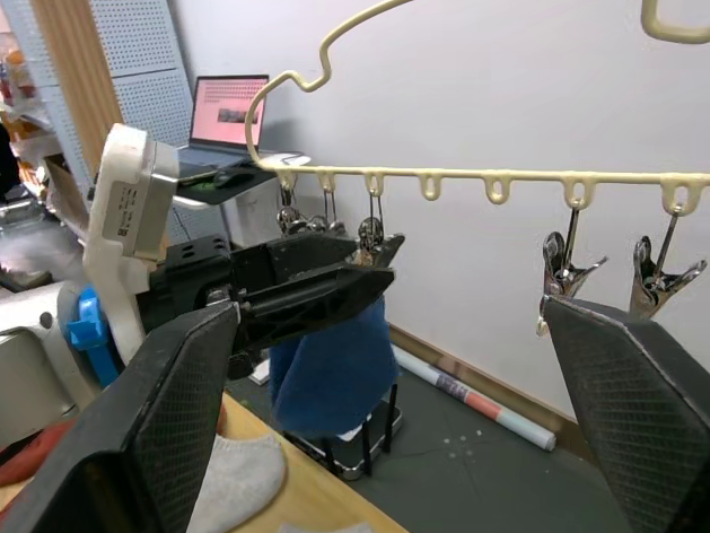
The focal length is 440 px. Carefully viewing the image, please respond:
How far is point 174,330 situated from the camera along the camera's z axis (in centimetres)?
8.1

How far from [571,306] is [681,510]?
0.042 meters

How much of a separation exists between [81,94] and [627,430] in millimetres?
530

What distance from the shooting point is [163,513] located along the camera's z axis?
6.4 cm

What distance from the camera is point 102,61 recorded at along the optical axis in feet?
1.453

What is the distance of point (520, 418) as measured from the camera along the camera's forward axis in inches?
45.99

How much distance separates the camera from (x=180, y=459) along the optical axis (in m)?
0.070

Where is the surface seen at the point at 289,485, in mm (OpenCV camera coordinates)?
(-60, 199, 401)

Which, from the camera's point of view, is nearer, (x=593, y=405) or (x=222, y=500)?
(x=593, y=405)

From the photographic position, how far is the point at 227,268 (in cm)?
18.8

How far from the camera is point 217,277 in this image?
0.185 metres

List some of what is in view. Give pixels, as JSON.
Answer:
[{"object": "blue sock", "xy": [331, 369]}]

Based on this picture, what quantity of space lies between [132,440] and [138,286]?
0.121 m

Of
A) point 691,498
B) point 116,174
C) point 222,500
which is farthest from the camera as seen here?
point 222,500

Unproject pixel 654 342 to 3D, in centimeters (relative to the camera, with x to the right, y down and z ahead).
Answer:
(4.9, 1.2, 7.2)

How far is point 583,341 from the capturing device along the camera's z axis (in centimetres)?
8.8

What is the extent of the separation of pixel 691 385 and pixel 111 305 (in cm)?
17.2

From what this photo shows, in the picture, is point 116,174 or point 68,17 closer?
point 116,174
